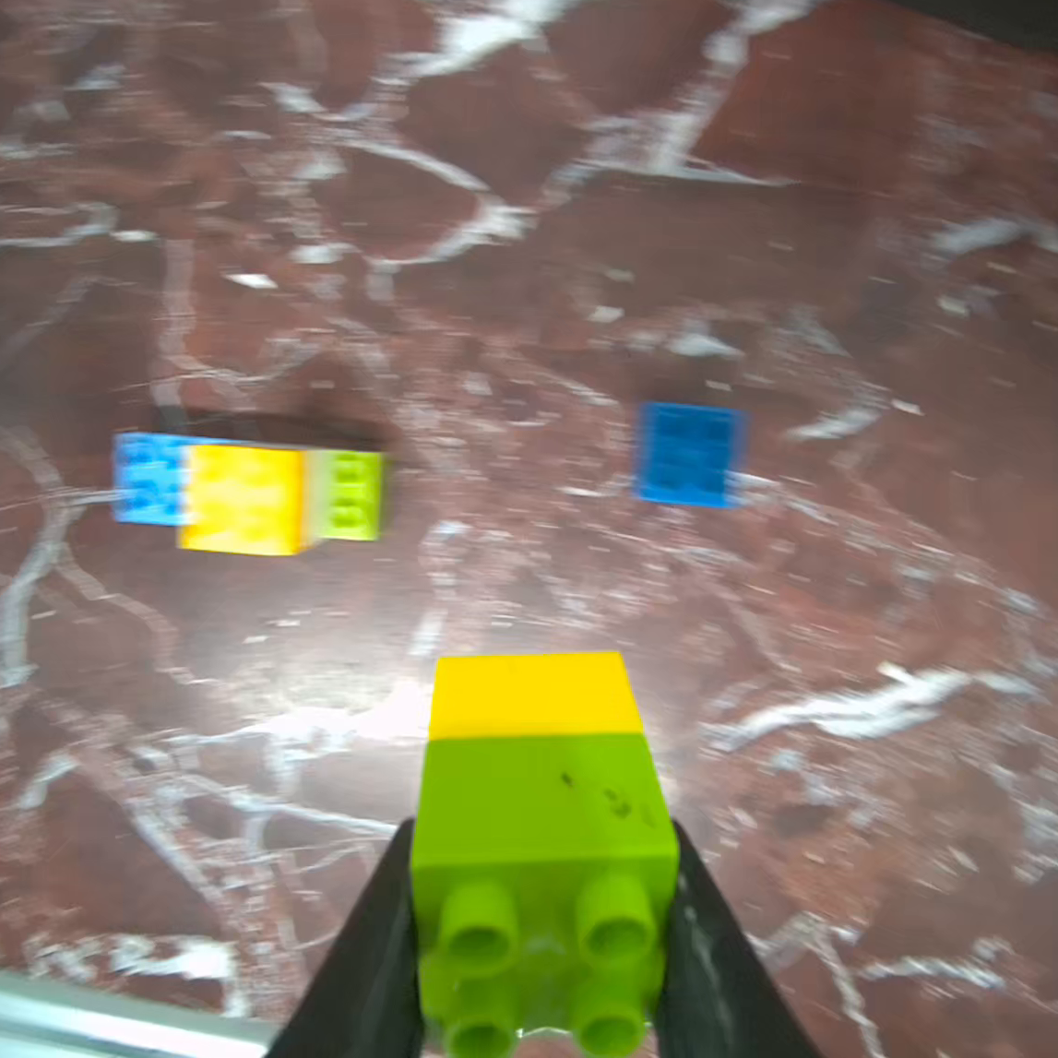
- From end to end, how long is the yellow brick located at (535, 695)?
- Approximately 3.1 cm.
